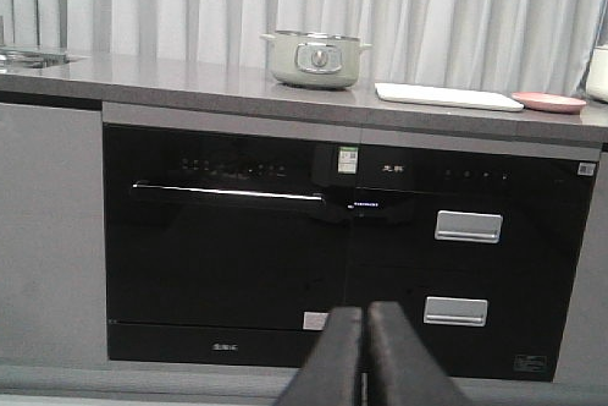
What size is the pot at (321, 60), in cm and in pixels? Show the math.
Actual size ≈ 23.3 cm
Endpoints: (271, 56), (358, 63)
Size in the image = √((358 − 271)² + (63 − 56)²) = 87 px
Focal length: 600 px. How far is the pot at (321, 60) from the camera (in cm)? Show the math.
Distance from the camera = focal length × actual size ÷ size in the image = 600 × 23.3 ÷ 87 = 160.7 cm
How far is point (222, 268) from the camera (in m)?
1.505
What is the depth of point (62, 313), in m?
1.519
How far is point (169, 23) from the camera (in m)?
1.941
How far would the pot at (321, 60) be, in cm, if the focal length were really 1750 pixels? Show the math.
Distance from the camera = focal length × actual size ÷ size in the image = 1750 × 23.3 ÷ 87 = 468.7 cm
